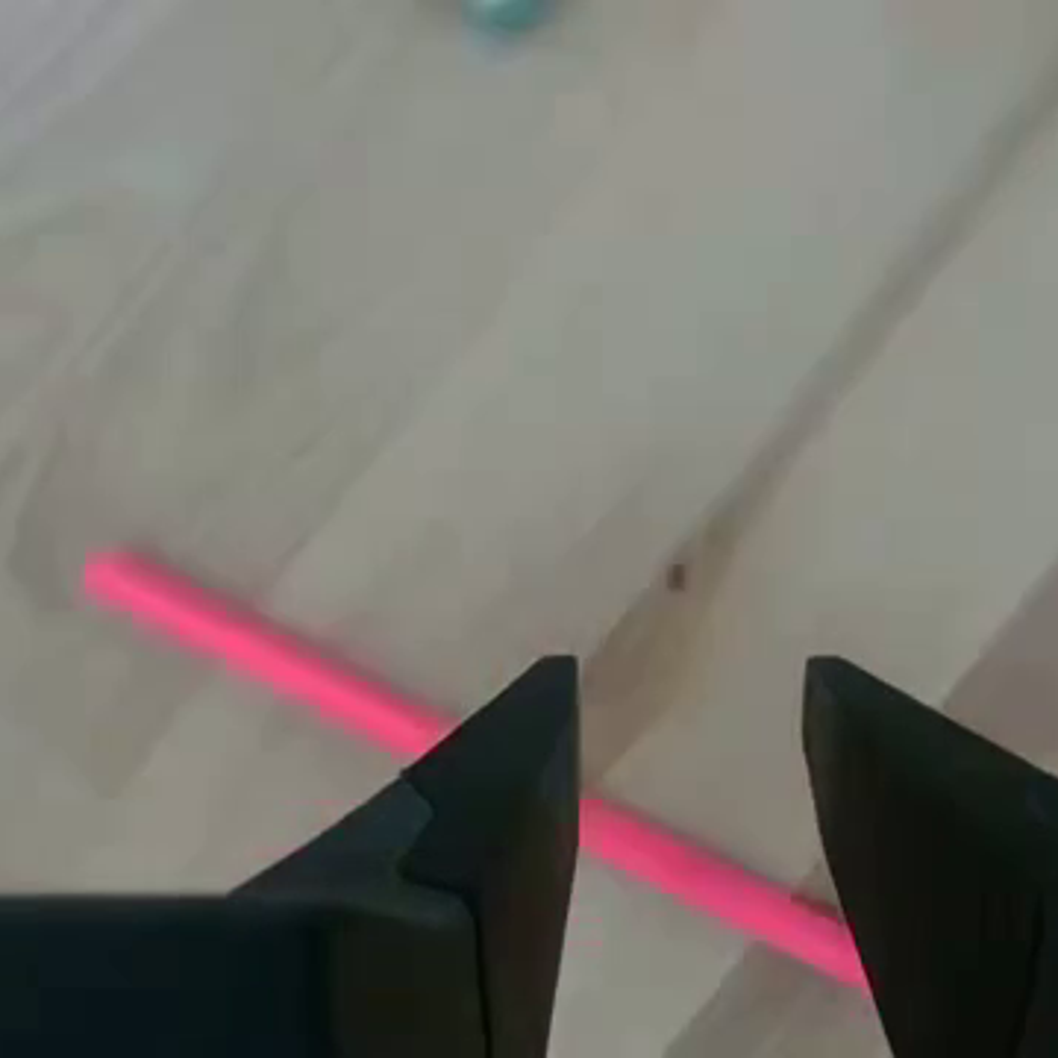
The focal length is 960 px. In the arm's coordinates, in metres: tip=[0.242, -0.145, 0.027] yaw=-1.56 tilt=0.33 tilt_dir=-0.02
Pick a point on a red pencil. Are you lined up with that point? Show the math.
Red pencil: pixel (295, 674)
Spot straight below the gripper: (674, 656)
Offset right in the picture ~ -0.059 m
Offset up in the picture ~ -0.002 m
Picture right, in the arm's axes = (cos(yaw), sin(yaw)) = (cos(-1.56), sin(-1.56)) = (0.011, -1.000)
Picture up, in the arm's axes = (-sin(yaw), cos(yaw)) = (1.000, 0.011)
Move = offset right * picture right + offset up * picture up = -0.059 * (0.011, -1.000) + (-0.002) * (1.000, 0.011) = (-0.003, 0.059) m
Goal = tip + move = (0.242, -0.145) + (-0.003, 0.059) = (0.239, -0.086) m
Distance to move = sqrt((-0.003)**2 + 0.059**2) = 0.059 m
Lined up (within 0.02 m)? 0.059 >= 0.02, so no
